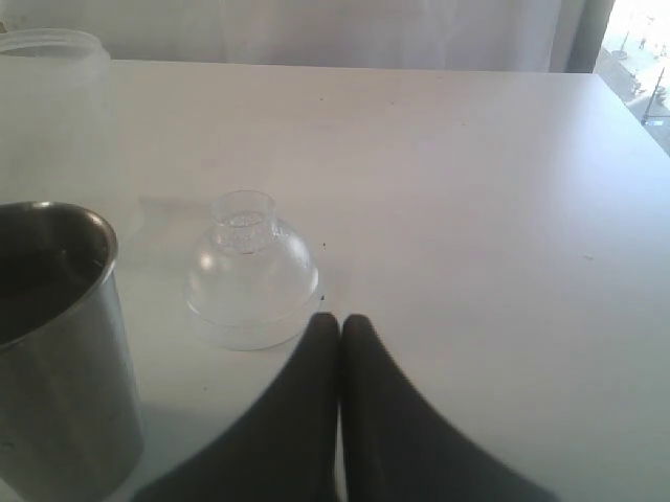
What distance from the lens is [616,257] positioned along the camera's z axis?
397 millimetres

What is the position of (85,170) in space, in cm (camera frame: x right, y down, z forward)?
(-17.1, -4.0, 35.8)

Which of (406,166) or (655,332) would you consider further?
(406,166)

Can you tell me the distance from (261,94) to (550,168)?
0.358m

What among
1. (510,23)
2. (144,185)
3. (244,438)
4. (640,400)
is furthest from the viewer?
(510,23)

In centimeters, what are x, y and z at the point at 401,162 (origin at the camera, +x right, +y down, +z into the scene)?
(6.8, -6.7, 51.7)

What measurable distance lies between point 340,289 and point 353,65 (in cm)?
51.0

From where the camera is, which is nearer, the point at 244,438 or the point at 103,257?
the point at 244,438

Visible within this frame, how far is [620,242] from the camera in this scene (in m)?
0.413

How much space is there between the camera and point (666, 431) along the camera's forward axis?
280 millimetres

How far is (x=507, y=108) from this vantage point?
24.45 inches

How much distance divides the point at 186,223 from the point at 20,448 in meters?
0.249

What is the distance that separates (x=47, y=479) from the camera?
0.726 feet

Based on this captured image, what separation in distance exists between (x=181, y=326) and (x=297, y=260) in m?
0.088

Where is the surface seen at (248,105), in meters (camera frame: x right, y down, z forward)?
(-0.104, -0.152, 0.632)

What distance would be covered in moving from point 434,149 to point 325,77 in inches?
9.37

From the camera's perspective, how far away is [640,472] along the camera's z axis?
0.262 meters

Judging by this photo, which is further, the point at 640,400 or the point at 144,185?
the point at 144,185

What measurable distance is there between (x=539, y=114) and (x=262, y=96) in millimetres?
336

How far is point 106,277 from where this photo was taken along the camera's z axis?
0.650 feet

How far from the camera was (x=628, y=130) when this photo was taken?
22.50 inches

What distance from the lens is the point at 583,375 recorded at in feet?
1.015

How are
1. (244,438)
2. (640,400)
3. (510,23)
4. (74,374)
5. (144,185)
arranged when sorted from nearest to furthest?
(244,438) → (74,374) → (640,400) → (144,185) → (510,23)
